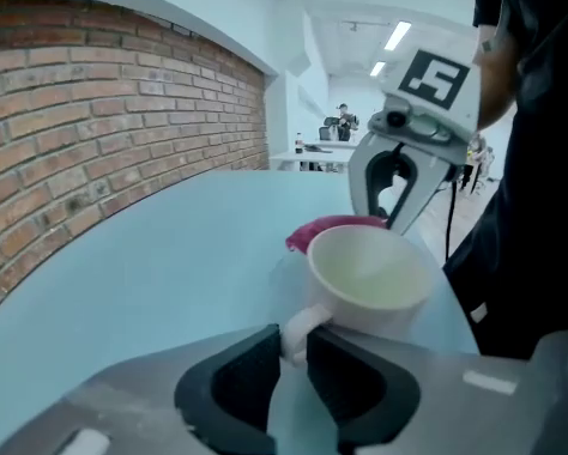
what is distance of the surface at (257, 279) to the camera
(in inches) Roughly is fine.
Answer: It's about 9 inches away.
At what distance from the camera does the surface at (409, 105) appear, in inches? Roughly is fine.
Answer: Approximately 5 inches.
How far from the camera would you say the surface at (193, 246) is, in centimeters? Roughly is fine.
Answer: It's about 30 centimeters away.
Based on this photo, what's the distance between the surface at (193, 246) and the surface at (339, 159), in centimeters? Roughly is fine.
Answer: Looks like 103 centimeters.
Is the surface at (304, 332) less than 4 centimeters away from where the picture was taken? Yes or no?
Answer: No
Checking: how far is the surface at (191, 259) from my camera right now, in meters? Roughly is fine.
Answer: It's 0.26 meters away.
